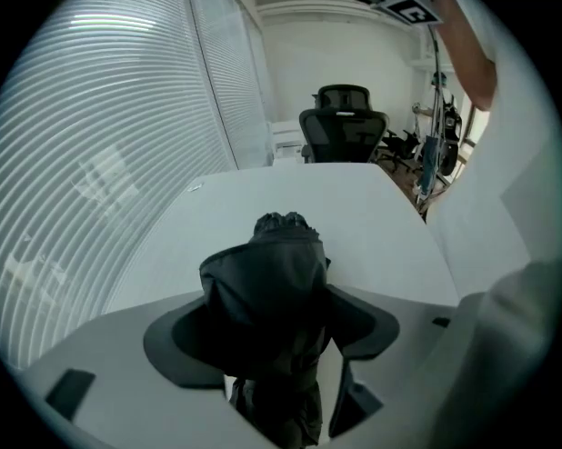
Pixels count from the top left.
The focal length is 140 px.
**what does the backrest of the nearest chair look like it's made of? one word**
mesh

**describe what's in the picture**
A fisheye view of a gripper with a bunched black item between its jaws over a white table, with window blinds on the left and black office chairs in the background.

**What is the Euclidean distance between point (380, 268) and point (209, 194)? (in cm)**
35.7 cm.

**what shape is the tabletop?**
roughly rectangular

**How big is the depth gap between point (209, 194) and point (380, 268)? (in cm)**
16.4 cm.

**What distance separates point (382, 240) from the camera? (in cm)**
16.6 cm.

